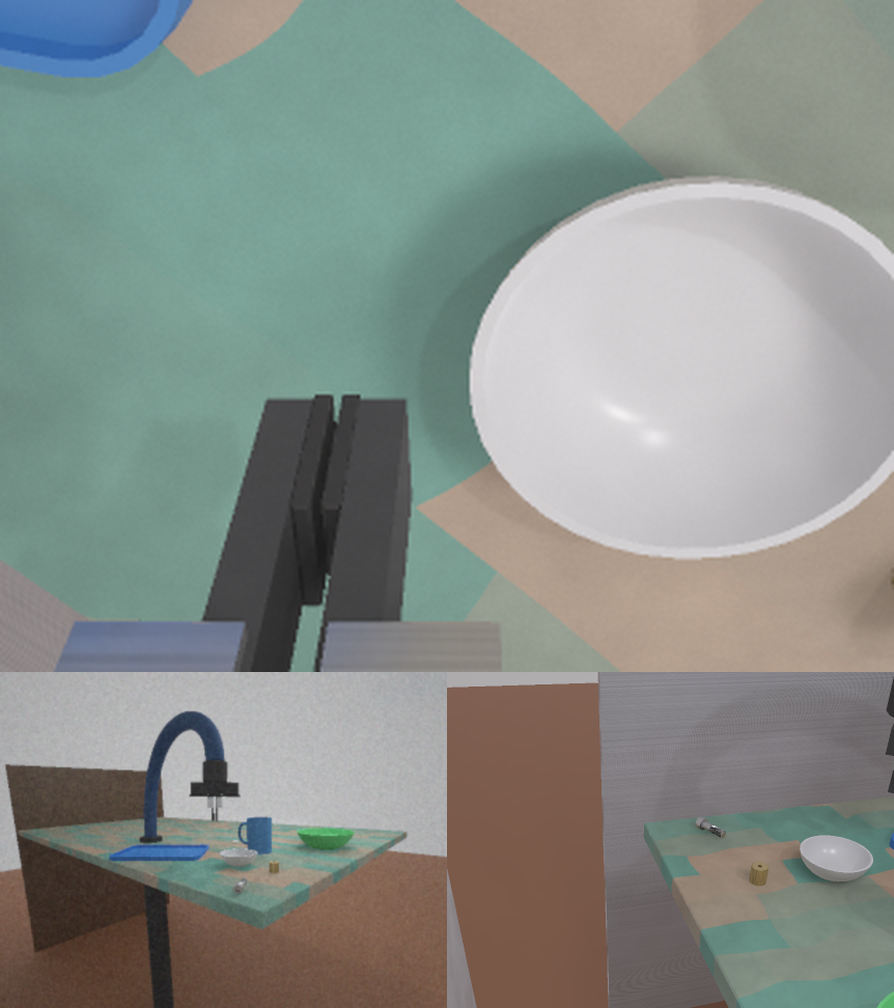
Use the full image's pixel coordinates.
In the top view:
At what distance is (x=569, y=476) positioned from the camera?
0.831ft

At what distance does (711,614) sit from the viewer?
305 mm

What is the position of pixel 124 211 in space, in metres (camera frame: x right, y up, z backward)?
(-0.074, 0.029, -0.248)

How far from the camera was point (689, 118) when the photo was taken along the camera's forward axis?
0.736 feet

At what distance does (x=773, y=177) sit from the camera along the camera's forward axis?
0.756ft

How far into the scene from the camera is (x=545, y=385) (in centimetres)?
25.2

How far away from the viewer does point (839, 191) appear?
9.09 inches

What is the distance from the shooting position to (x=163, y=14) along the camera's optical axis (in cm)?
20.8

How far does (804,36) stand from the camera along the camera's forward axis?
0.21 m

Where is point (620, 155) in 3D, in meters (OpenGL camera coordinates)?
(0.038, 0.039, -0.230)

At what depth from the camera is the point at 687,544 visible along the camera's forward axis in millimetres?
250

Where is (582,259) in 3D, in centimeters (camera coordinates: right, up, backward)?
(3.0, 1.7, -23.8)
